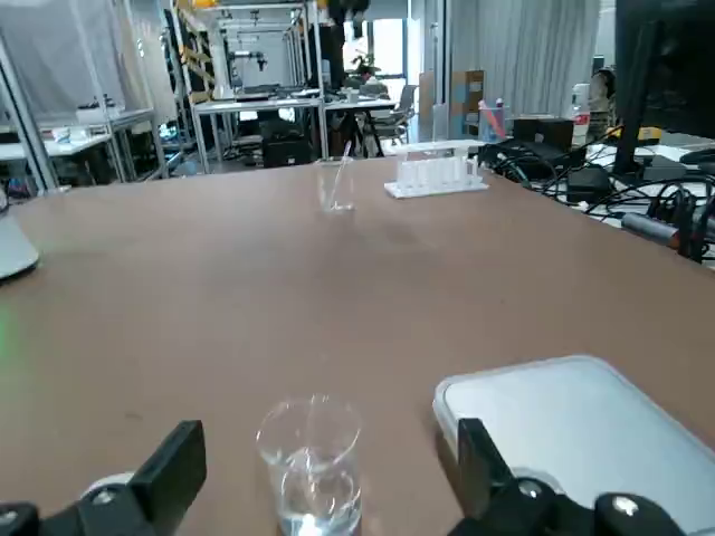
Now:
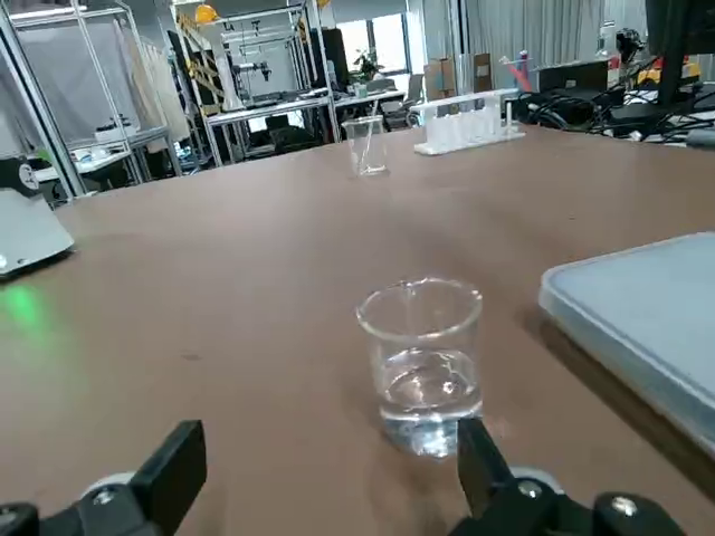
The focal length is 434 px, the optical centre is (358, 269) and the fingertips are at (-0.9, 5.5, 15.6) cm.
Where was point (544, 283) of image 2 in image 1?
[438, 394]
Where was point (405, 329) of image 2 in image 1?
[302, 443]
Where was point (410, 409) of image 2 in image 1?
[302, 509]
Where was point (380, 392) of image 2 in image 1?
[277, 491]
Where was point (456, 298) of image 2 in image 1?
[342, 427]
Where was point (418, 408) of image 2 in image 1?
[306, 514]
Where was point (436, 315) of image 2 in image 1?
[326, 439]
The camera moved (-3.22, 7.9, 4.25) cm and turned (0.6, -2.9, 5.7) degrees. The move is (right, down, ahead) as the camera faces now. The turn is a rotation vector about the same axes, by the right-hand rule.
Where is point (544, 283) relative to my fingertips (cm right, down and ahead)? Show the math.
Match in image 1: (438, 394)
Lens distortion: small
With the camera's turn undone = (438, 394) rotated by (-0.6, 2.9, -5.7) degrees = (474, 391)
Disparity in y = 391 − 283 = 108 px
Pixels from centre = 391 − 269 = 122 px
Depth = (focal length × move down − pixels from centre × move ahead) ÷ disparity = (434 × 7.9 − 122 × 4.25) ÷ 108 = (3428.6 − 518.5) ÷ 108 = 2910.1 ÷ 108 = 26.9 cm
Right of the camera = (x − centre x) × depth ÷ focal length = (544 − 358) × 26.9 ÷ 434 = 11.5 cm
Down from the camera = (y − centre y) × depth ÷ focal length = (283 − 269) × 26.9 ÷ 434 = 0.9 cm
From the fingertips = (right, down, depth) − fingertips = (11.5, 0.9, 26.9) − (-0.9, 5.5, 15.6) = (12.4, -4.6, 11.3) cm
Between the fingers? no
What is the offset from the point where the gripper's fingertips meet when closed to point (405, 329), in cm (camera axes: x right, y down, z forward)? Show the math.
Match in image 1: (302, 443)
Lens distortion: small
With the camera's turn undone = (302, 443) rotated by (-0.6, 2.9, -5.7) degrees = (342, 451)
Disparity in y = 451 − 329 = 122 px
Pixels from centre = 451 − 269 = 182 px
Depth = (focal length × move down − pixels from centre × move ahead) ÷ disparity = (434 × 7.9 − 182 × 4.25) ÷ 122 = (3428.6 − 773.5) ÷ 122 = 2655.1 ÷ 122 = 21.8 cm
Right of the camera = (x − centre x) × depth ÷ focal length = (405 − 358) × 21.8 ÷ 434 = 2.4 cm
Down from the camera = (y − centre y) × depth ÷ focal length = (329 − 269) × 21.8 ÷ 434 = 3.0 cm
From the fingertips = (right, down, depth) − fingertips = (2.4, 3.0, 21.8) − (-0.9, 5.5, 15.6) = (3.3, -2.5, 6.2) cm
Between the fingers? no
